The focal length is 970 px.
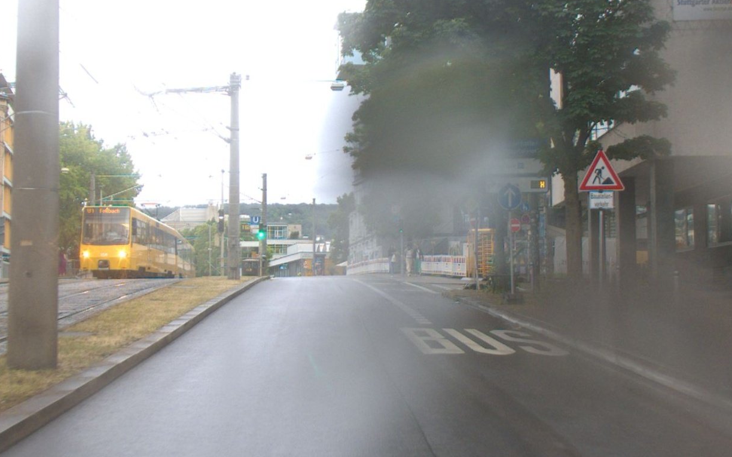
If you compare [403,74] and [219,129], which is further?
[219,129]

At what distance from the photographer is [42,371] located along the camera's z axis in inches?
362

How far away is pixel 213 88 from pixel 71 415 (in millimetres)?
30566

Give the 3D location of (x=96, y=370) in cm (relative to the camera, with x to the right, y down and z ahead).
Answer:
(-270, 135, 958)

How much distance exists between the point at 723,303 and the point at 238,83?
2265 cm

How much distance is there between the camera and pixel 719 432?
25.6 ft

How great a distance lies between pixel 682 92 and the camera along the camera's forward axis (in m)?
22.9

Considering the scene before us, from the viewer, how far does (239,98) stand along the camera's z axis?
37.8 m

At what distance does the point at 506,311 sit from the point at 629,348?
7.72 m

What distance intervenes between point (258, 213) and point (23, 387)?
5690 centimetres

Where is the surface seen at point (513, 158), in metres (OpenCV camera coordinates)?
(4.11, -1.86, 27.14)

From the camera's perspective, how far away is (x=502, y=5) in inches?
752

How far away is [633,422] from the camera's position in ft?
26.6

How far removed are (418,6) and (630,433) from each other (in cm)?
1312

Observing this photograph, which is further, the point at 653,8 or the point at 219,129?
the point at 219,129

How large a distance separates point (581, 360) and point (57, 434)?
706 cm

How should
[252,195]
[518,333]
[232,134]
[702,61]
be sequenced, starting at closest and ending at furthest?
[518,333] → [702,61] → [232,134] → [252,195]

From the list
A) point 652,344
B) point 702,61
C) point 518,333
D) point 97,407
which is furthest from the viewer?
point 702,61

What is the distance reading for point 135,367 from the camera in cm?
1088

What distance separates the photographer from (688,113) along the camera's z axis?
2283cm

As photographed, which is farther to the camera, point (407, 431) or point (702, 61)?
point (702, 61)

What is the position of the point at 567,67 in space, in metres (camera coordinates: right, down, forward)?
(4.47, -3.42, 21.69)

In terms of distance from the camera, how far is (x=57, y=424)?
24.4 feet
